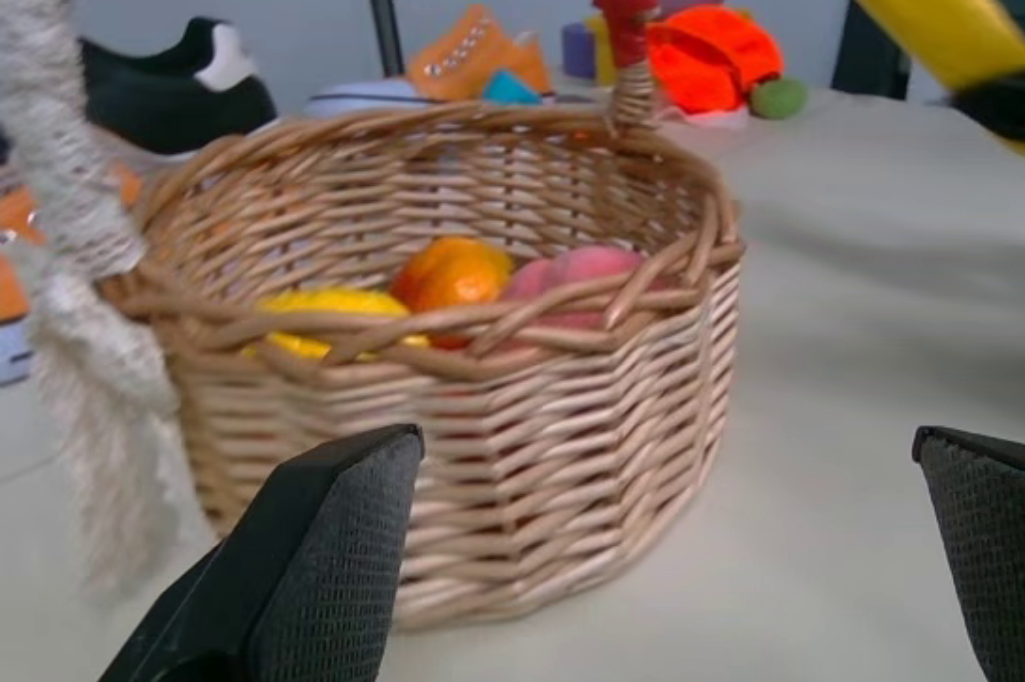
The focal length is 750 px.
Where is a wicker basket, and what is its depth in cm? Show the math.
Pixel: (571, 438)
Opposite edges: (182, 399), (736, 323)
Size in pixels = √((736 − 182)² + (399 − 323)²) = 559 px
Actual size ≈ 15.6 cm
Distance from the camera = focal length × actual size / size in pixels = 750 × 15.6 / 559 = 20.9 cm
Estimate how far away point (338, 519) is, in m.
0.07
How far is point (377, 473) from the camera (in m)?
0.09
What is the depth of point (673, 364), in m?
0.21
